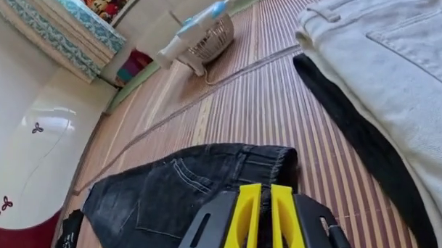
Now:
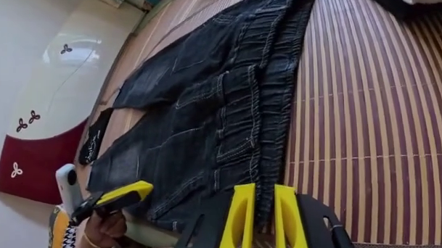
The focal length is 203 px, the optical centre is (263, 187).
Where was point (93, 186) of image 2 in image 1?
out of view
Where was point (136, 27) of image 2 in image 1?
[108, 106]
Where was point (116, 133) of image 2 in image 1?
out of view
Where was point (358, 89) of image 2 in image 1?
out of view
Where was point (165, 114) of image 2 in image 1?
out of view
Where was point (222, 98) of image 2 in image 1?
out of view
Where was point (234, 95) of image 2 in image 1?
out of view
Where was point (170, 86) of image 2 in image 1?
out of view
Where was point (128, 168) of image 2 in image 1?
out of view
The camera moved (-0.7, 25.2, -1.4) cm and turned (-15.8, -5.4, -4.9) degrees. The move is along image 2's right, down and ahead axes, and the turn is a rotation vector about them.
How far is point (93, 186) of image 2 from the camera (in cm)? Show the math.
In image 1: out of view, so can't triangulate
Depth ≈ 79.1 cm
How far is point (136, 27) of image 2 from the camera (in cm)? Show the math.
In image 1: (108, 106)
Lens distortion: too large to triangulate
Depth ≈ 131.9 cm
